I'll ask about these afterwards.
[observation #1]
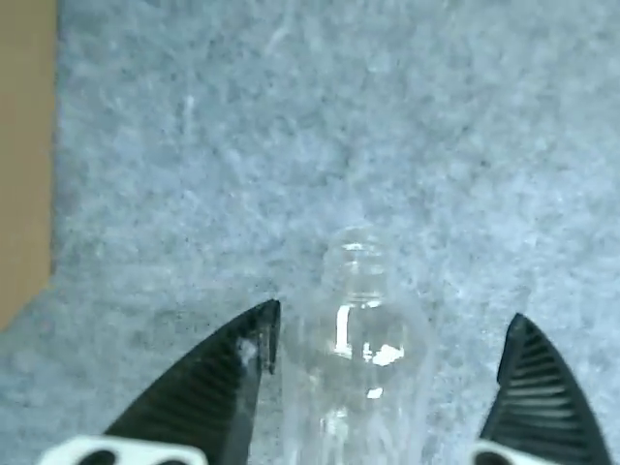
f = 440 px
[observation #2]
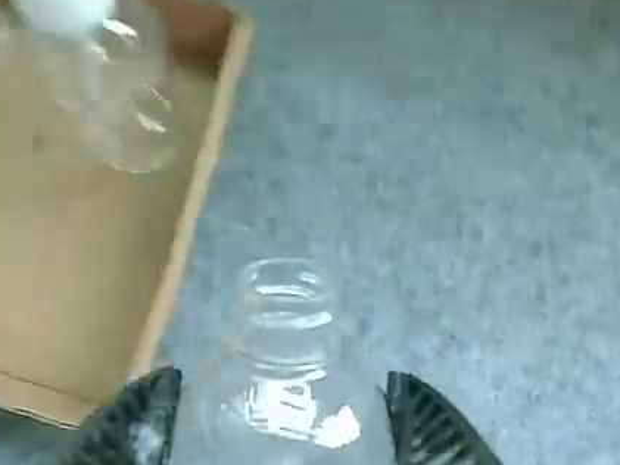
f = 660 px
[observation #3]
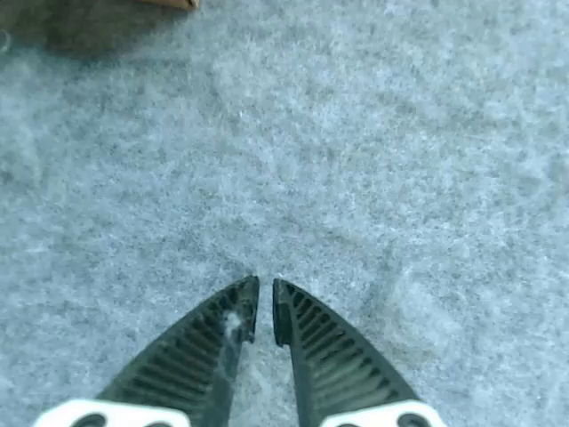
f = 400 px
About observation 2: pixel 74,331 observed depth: 25.2 cm
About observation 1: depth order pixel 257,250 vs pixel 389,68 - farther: pixel 257,250
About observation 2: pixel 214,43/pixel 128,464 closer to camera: pixel 128,464
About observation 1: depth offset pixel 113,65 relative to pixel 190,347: -3.3 cm
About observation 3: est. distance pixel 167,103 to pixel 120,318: 7.4 cm
